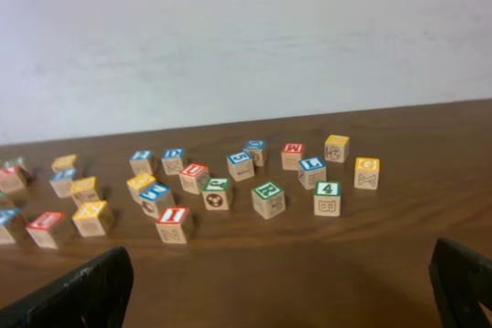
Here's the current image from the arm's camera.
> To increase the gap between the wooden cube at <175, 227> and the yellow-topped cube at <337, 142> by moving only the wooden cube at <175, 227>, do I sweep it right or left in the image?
Left
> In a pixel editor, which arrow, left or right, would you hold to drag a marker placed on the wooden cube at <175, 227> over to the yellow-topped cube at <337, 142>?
Right
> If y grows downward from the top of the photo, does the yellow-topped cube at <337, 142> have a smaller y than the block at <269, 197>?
Yes
